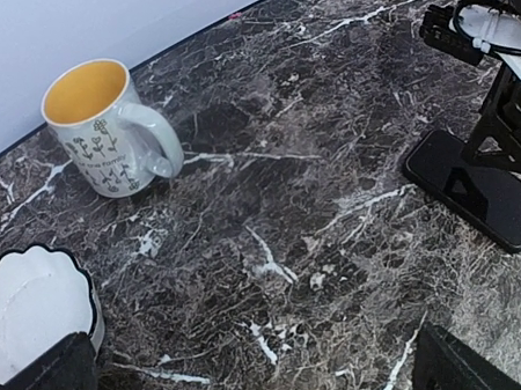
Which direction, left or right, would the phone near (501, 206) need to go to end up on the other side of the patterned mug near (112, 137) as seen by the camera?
left

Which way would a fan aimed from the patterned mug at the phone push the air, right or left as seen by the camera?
right

